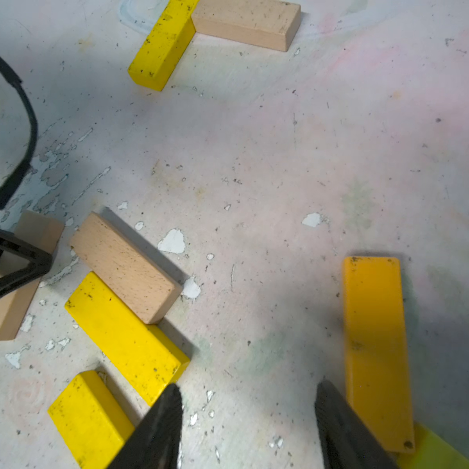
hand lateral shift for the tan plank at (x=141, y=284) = 0.07 m left
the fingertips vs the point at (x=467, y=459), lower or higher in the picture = higher
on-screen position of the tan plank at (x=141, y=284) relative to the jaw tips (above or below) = above
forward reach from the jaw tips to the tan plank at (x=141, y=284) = 0.08 m
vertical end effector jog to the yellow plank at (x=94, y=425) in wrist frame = 0.08 m down
